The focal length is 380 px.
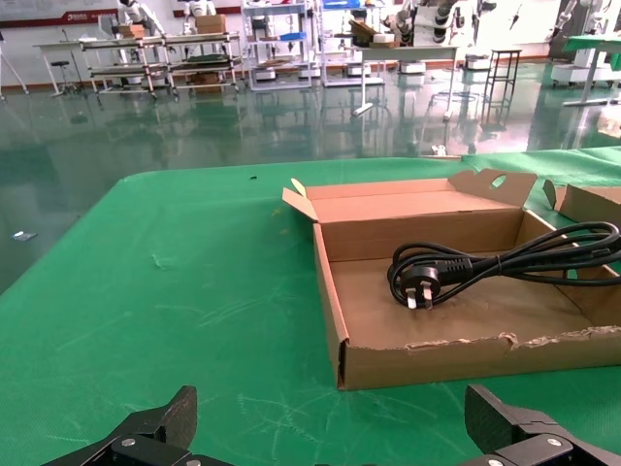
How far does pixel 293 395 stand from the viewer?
0.936 feet

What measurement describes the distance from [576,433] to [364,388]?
0.462 ft

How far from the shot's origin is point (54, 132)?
370.5cm

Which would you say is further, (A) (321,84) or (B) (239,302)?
(A) (321,84)

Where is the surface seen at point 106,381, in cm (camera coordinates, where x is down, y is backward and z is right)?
(12.1, -30.4, -16.2)

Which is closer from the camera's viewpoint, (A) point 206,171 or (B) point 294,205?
(B) point 294,205

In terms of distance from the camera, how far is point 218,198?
625 millimetres

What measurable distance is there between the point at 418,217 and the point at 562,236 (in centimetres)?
14.1

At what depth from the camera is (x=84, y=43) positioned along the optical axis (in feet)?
14.325

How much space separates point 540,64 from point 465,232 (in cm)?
582.1

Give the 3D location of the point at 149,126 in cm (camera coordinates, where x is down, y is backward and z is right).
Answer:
(-101.3, -367.8, -153.3)

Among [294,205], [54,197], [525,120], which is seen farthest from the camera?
[525,120]

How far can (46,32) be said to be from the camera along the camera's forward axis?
4.689 metres

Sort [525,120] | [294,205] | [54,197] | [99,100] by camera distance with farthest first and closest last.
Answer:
[99,100] > [525,120] > [54,197] > [294,205]

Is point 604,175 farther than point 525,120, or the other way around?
point 525,120

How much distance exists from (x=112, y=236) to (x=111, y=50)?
16.995 feet

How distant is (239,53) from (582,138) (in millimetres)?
3839

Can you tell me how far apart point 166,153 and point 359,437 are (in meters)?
3.077

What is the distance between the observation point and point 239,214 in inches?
22.71

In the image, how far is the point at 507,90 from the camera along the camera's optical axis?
163.81 inches

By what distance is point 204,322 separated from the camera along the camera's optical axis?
0.368m

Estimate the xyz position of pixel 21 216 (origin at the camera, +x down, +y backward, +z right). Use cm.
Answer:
(-8.3, -221.7, -168.5)

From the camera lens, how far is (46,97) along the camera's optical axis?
4981 mm
